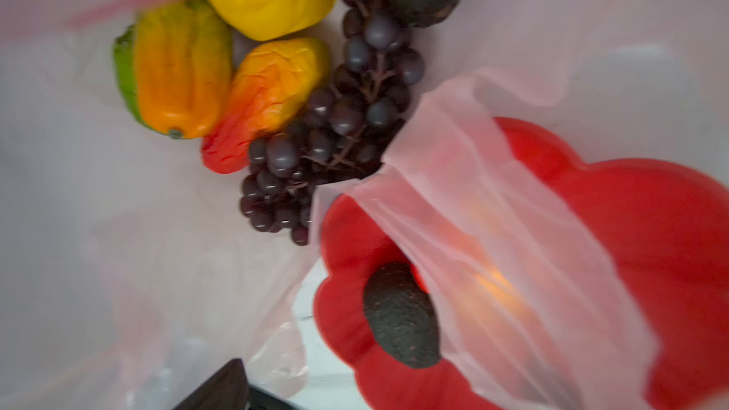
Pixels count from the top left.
### If you guide a person facing the camera toward the red flower-shaped plate at (673, 227) by clock directions, with 12 straight ahead, is it closer to 3 o'clock or 9 o'clock?
a. 3 o'clock
b. 9 o'clock
b. 9 o'clock

### If the red flower-shaped plate at (673, 227) were shoved to the right across the picture, would it head toward the middle or the edge?
a. the edge
b. the middle
a. the edge

